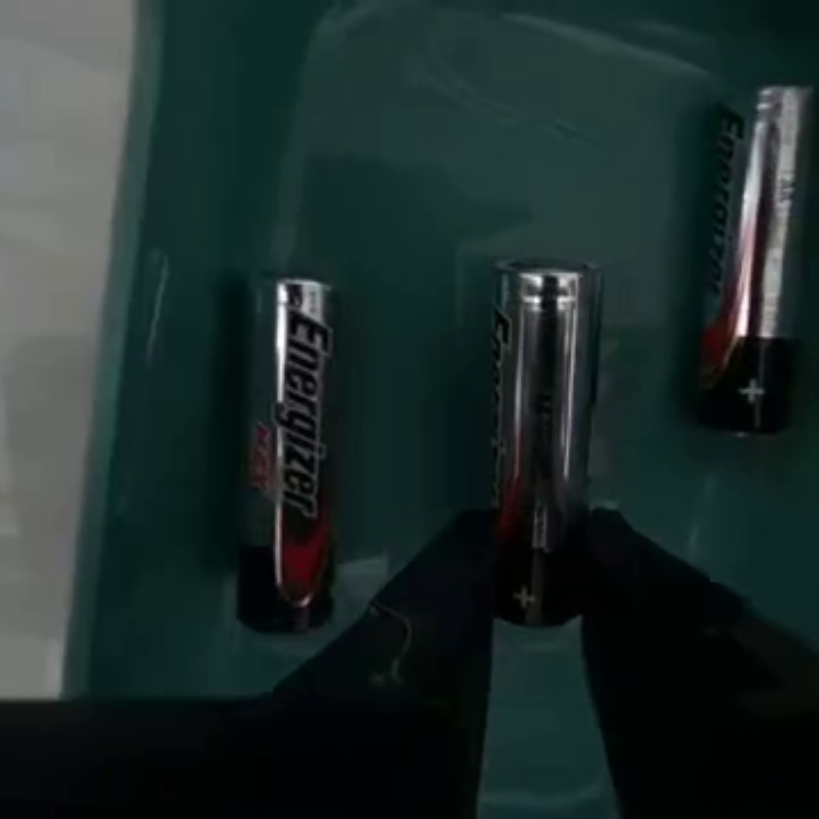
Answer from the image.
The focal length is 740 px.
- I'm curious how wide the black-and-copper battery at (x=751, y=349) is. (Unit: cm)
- 1.2 cm
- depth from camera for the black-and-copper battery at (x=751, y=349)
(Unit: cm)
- 11.0 cm
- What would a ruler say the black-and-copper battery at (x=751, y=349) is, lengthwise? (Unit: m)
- 0.050 m
